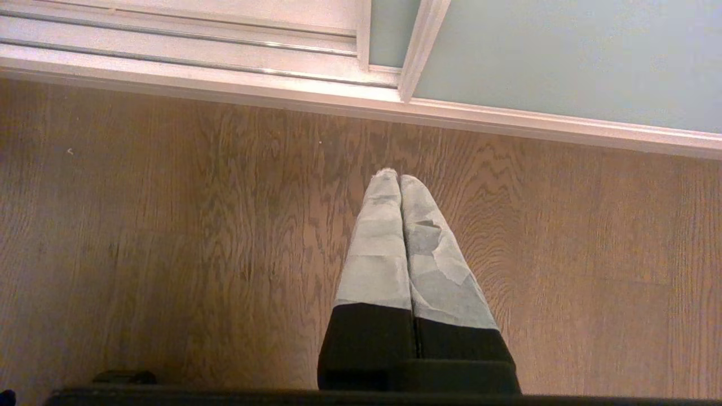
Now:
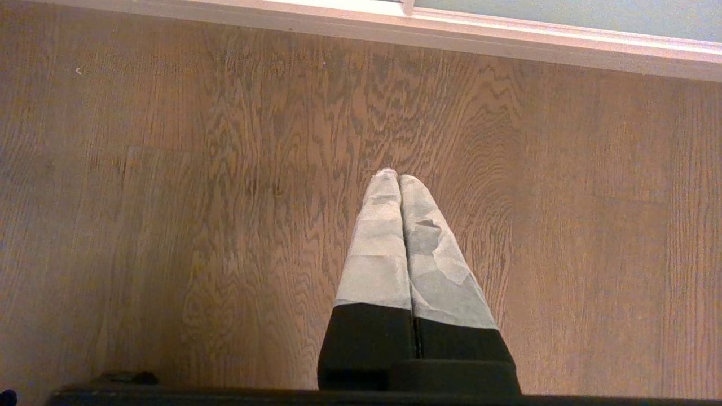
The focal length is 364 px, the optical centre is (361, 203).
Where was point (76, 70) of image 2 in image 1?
[68, 150]
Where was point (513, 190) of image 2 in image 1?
[512, 273]
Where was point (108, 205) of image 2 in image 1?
[99, 289]
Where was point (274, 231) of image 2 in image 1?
[268, 316]
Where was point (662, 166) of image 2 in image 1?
[664, 246]
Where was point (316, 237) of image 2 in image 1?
[311, 321]
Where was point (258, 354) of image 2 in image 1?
out of view
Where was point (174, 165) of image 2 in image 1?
[167, 248]
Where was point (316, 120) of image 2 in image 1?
[311, 202]
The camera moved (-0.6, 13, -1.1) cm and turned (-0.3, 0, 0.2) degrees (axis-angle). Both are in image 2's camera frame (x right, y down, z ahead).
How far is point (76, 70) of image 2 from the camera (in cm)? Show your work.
In image 1: (68, 150)
Lens distortion: small
Without the rotation = (68, 150) rotated by (0.3, 0, -0.2) degrees = (68, 149)
Shift in y = 149 - 70 = 79 px
Pixels from centre = 149 - 203 = -54 px
Depth = (focal length · move down - pixels from centre · move ahead) / shift = (364 · 13 - (-54) · (-1.1)) / 79 = (4732 - 59.4) / 79 = 4672.6 / 79 = 59.1 cm
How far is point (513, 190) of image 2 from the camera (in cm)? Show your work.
In image 1: (512, 273)
Lens distortion: small
Without the rotation = (512, 273) rotated by (0.3, 0, -0.2) degrees = (512, 270)
Shift in y = 270 - 190 = 80 px
Pixels from centre = 270 - 203 = 67 px
Depth = (focal length · move down - pixels from centre · move ahead) / shift = (364 · 13 - 67 · (-1.1)) / 80 = (4732 - (-73.7)) / 80 = 4805.7 / 80 = 60.1 cm
